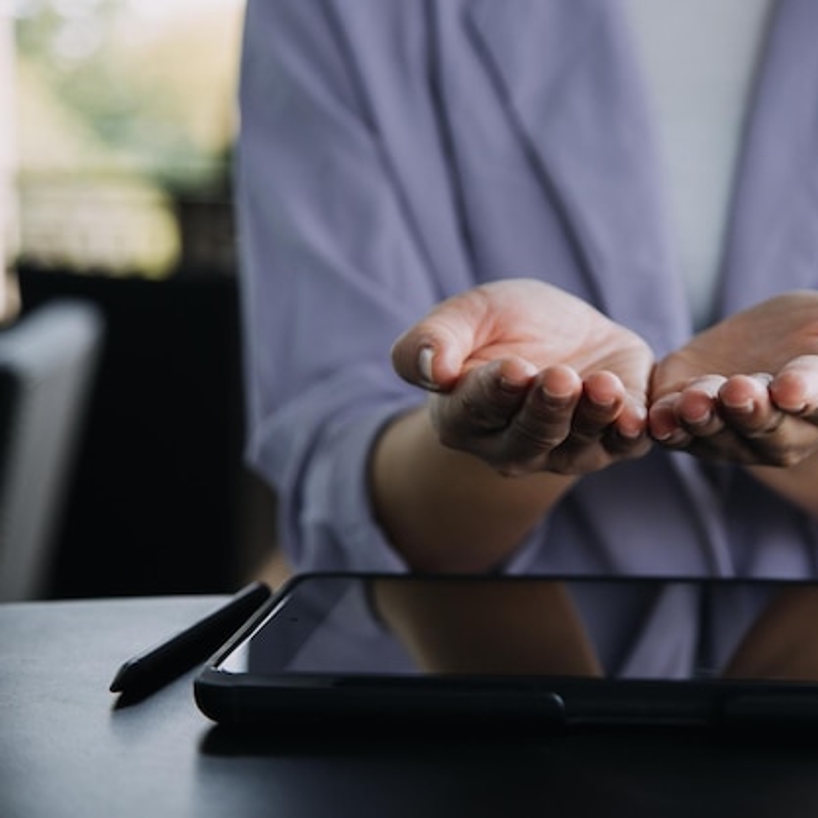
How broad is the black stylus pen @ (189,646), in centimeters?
1.0 cm
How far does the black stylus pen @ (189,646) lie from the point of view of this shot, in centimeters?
59.9 cm
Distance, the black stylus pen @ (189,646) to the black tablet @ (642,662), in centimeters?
12.9 cm
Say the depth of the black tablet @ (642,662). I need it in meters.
0.583 m
